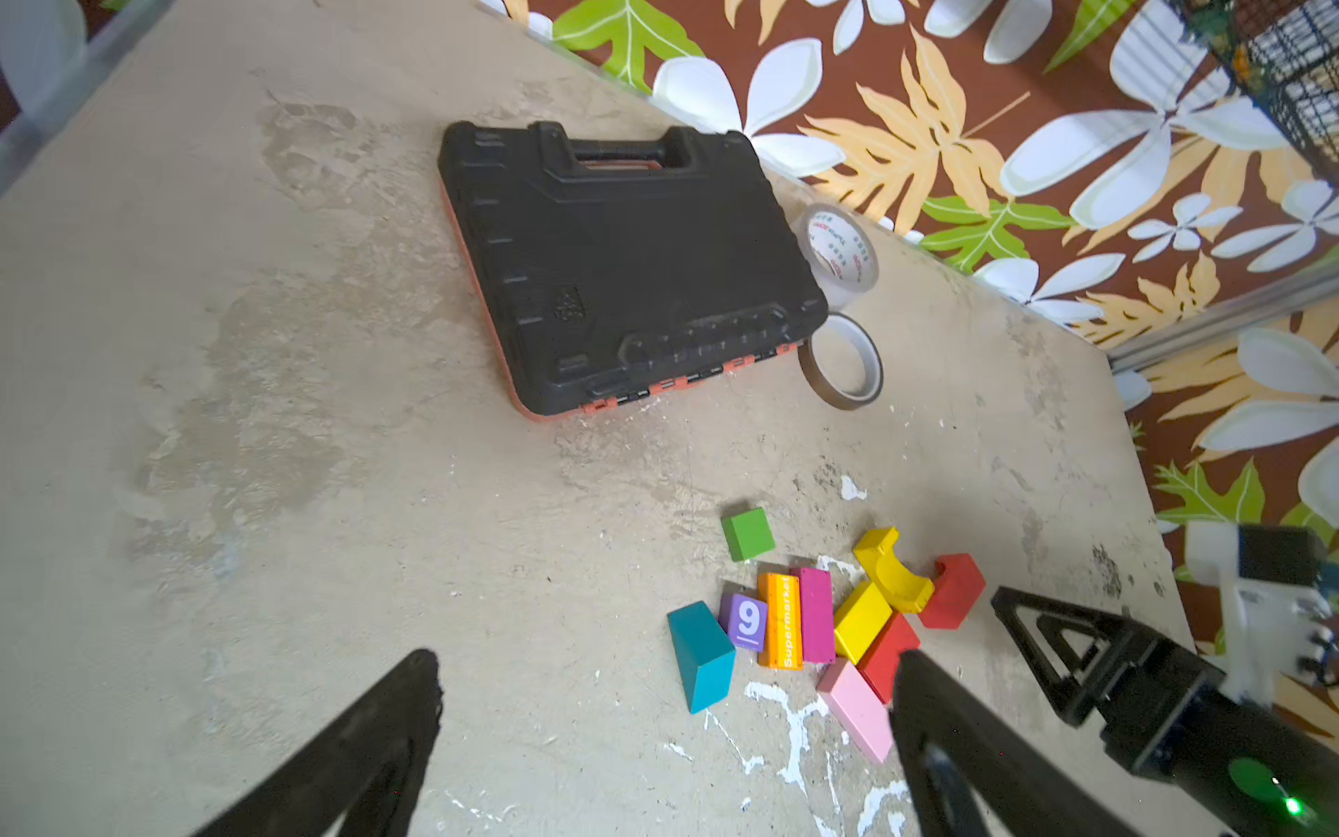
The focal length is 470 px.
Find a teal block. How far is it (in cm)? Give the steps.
Location: (704, 649)
Endpoints: (678, 662), (734, 648)
Span in pixels = √((734 − 678)² + (662 − 648)²) = 58 px
Actual span ≈ 3.6 cm
Distance = focal length × actual span / span in pixels = 470 × 3.6 / 58 = 29.2 cm
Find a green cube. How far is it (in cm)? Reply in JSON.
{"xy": [750, 542], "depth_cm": 34.3}
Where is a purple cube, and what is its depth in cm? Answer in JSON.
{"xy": [741, 612], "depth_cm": 32.2}
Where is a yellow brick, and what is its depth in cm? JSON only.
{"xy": [783, 655], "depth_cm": 32.5}
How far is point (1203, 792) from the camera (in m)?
0.24
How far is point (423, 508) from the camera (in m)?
0.28
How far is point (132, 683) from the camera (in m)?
0.21
